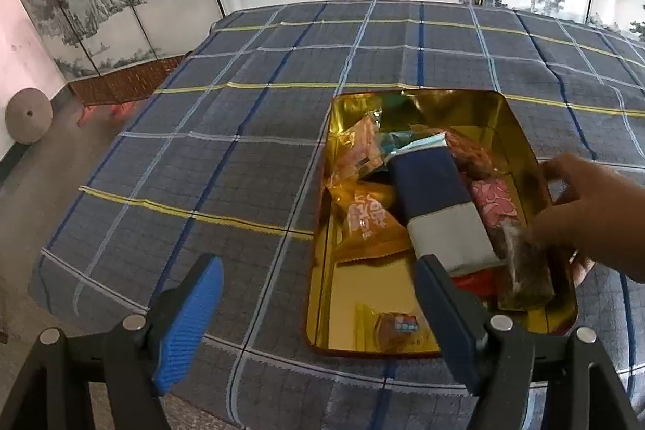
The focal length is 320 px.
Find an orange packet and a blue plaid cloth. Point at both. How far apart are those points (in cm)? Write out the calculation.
Orange packet: at (373, 234), depth ≈ 23.2 cm
Blue plaid cloth: at (217, 164), depth ≈ 34.8 cm
Offset in the image plane ≈ 16.3 cm
Depth offset = 34.8 − 23.2 = 11.6 cm
Total distance = √(offset in the image plane² + depth offset²) = √(16.3² + 11.6²) = 20.0 cm
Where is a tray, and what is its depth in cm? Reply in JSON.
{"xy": [483, 115], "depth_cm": 30.4}
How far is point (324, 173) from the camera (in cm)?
24.8
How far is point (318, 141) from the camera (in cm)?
34.4
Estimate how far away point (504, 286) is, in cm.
18.4
